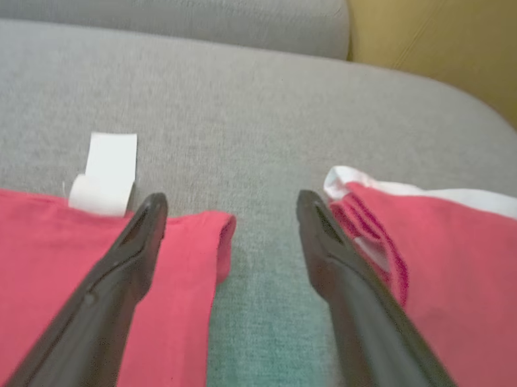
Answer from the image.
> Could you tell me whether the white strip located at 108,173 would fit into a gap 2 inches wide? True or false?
True.
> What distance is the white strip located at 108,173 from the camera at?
Close to 16.7 centimetres.
